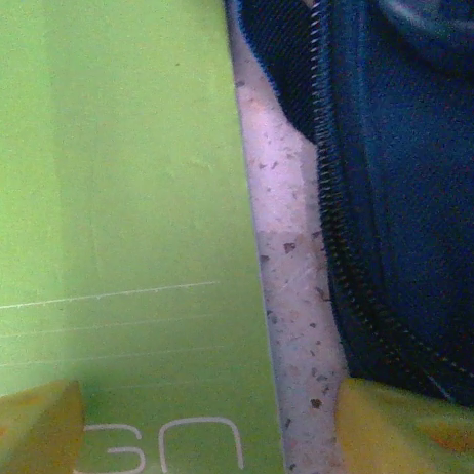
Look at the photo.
- What left-right shift would put the TCP in line with the backpack @ x=427, y=154?
- Right: 5.0 centimetres
- Along the approach axis only, how far from the fingertips to the backpack @ x=427, y=154?
- About 2.3 centimetres
- Up or down in the image to point at the backpack @ x=427, y=154?
- Up
